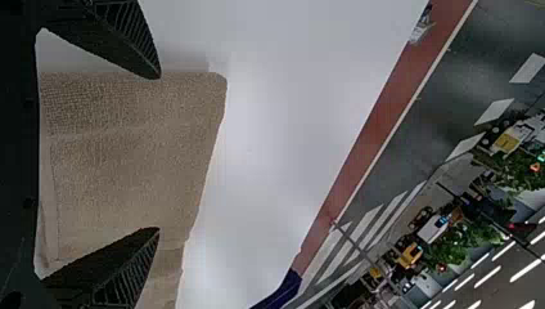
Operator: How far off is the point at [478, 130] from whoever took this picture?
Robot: 5.81 meters.
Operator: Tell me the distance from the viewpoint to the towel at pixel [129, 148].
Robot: 0.26 meters.
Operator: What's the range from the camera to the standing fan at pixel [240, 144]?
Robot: I can't find the standing fan in this picture.
